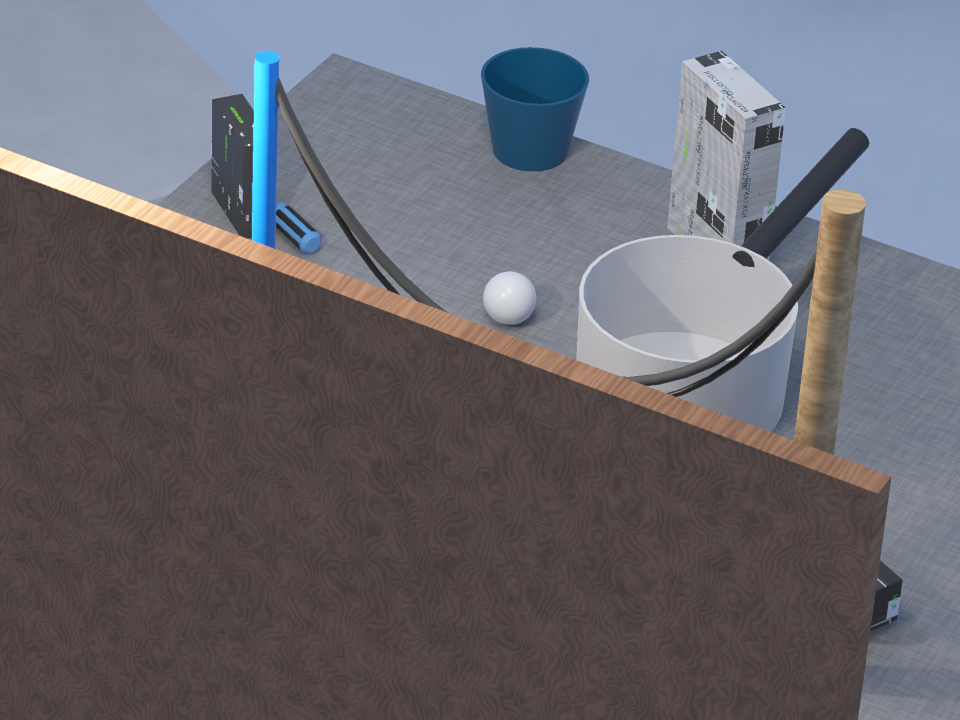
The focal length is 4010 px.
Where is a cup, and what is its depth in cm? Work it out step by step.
Pixel: (533, 105)
Edges: (535, 47), (535, 171)
Apparent size = 171 - 47 = 124 px
True size ≈ 10.9 cm
Depth = focal length * true size / apparent size = 4010 * 10.9 / 124 = 352.5 cm
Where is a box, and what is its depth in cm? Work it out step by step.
Pixel: (724, 151)
Edges: (719, 239), (735, 64)
Apparent size = sqrt((735 - 719)^2 + (239 - 64)^2) = 176 px
True size ≈ 14.4 cm
Depth = focal length * true size / apparent size = 4010 * 14.4 / 176 = 328.1 cm
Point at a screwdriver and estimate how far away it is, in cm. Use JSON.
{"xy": [297, 229], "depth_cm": 328.9}
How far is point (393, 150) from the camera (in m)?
3.426
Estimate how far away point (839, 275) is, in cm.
267.3
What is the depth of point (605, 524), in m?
2.567
